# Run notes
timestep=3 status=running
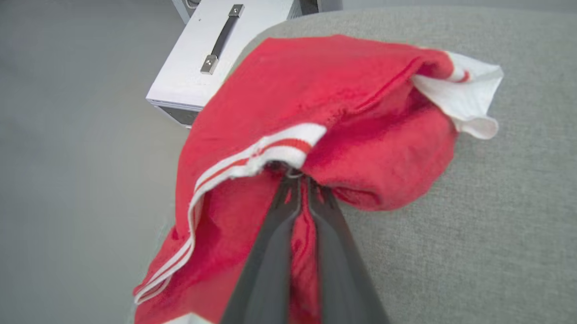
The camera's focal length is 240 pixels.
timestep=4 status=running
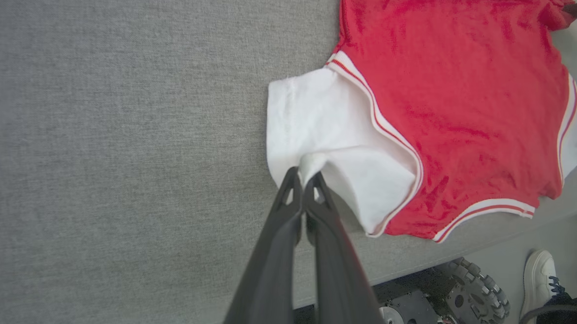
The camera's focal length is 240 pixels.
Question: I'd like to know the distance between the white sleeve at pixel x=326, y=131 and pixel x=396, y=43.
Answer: 10.6 centimetres.

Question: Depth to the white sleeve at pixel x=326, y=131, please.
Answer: 16.4 centimetres.

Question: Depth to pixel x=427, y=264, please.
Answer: 22.6 centimetres.

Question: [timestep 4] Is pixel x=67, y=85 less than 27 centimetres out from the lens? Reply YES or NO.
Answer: YES.

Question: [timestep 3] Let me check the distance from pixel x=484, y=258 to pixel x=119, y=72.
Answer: 116.3 centimetres.

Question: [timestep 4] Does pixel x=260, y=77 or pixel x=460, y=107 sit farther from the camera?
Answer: Pixel x=460, y=107.

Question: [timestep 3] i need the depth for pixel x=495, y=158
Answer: 13.2 centimetres.

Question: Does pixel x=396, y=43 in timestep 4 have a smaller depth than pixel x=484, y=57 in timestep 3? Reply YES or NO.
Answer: NO.

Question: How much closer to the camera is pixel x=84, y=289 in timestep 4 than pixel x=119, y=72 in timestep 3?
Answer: 76.9 centimetres.

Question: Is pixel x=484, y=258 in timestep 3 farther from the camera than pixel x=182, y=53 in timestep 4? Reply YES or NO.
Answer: NO.

